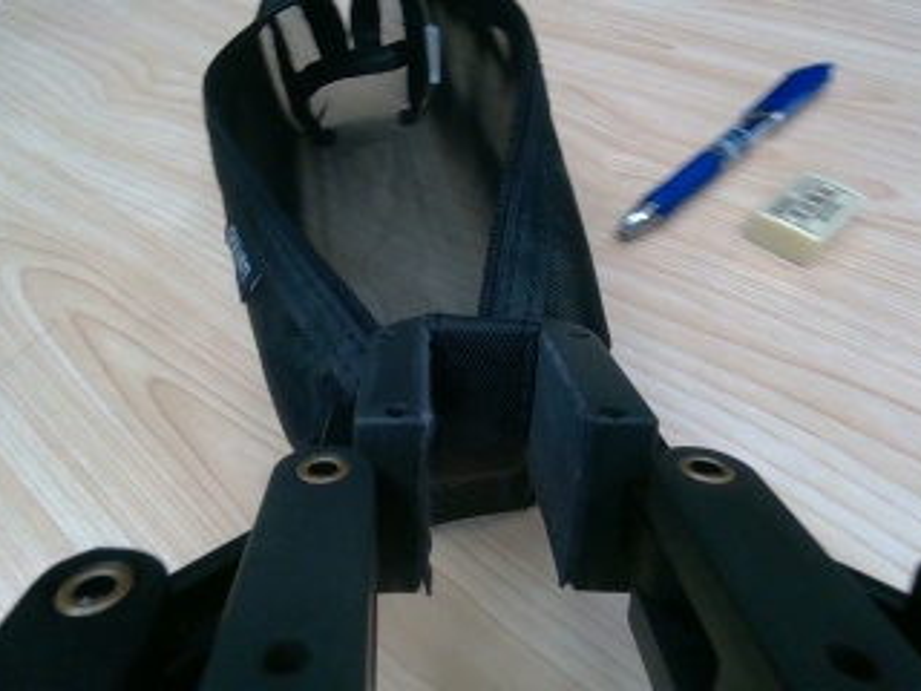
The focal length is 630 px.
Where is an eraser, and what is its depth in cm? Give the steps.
Pixel: (795, 223)
Opposite edges: (772, 253), (831, 183)
Size in pixels = √((831 - 772)² + (253 - 183)²) = 92 px
Physical size ≈ 3.3 cm
Depth = focal length × physical size / size in pixels = 630 × 3.3 / 92 = 22.6 cm
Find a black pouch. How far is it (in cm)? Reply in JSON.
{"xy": [398, 194], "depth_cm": 24.9}
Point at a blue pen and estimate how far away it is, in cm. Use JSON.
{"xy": [804, 79], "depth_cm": 26.5}
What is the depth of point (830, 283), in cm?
20.5
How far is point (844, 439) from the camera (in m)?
0.170
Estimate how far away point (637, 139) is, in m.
0.263
